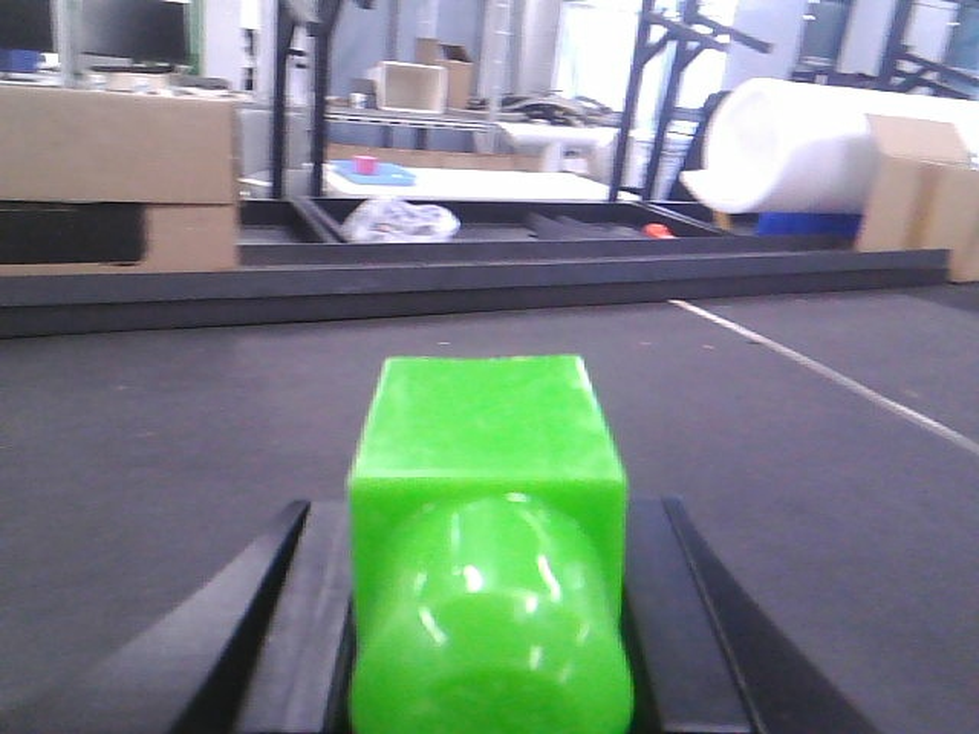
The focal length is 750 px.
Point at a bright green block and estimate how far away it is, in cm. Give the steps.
Pixel: (487, 477)
Opposite edges: (353, 547), (622, 544)
Size in the image = √((622 − 353)² + (547 − 544)²) = 269 px
Real size ≈ 3.2 cm
Distance from the camera = focal length × real size / size in the image = 750 × 3.2 / 269 = 8.9 cm
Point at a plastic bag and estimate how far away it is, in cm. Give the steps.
Pixel: (383, 220)
Opposite edges: (346, 221), (456, 218)
Size in the image = √((456 − 346)² + (221 − 218)²) = 110 px
Real size ≈ 26.1 cm
Distance from the camera = focal length × real size / size in the image = 750 × 26.1 / 110 = 178.0 cm
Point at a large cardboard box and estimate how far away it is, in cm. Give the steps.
Pixel: (923, 205)
Opposite edges: (918, 247), (931, 121)
Size in the image = √((931 − 918)² + (247 − 121)²) = 127 px
Real size ≈ 26.3 cm
Distance from the camera = focal length × real size / size in the image = 750 × 26.3 / 127 = 155.3 cm
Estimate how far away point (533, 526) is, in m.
0.087
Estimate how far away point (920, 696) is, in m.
0.512
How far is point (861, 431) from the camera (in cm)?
89.1
